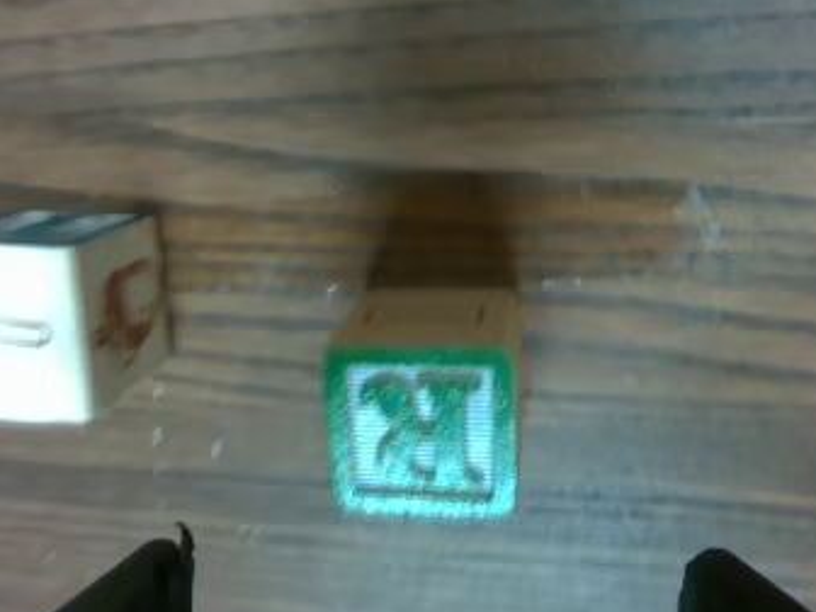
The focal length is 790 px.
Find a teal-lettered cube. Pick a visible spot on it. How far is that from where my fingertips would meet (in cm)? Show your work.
Where the fingertips would meet: at (455, 587), depth ≈ 9.5 cm
Teal-lettered cube: at (423, 350), depth ≈ 11.9 cm
Forward = object depth - fingertip depth = 11.9 - 9.5 = 2.4 cm
Right of the fingertips ≈ -0.5 cm
Down from the fingertips ≈ -2.7 cm
Distance = sqrt(forward^2 + right^2 + down^2) = sqrt(2.4^2 + (-0.5)^2 + (-2.7)^2) = 3.6 cm
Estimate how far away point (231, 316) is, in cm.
15.5
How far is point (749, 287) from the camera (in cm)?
14.2
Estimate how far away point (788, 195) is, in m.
0.137
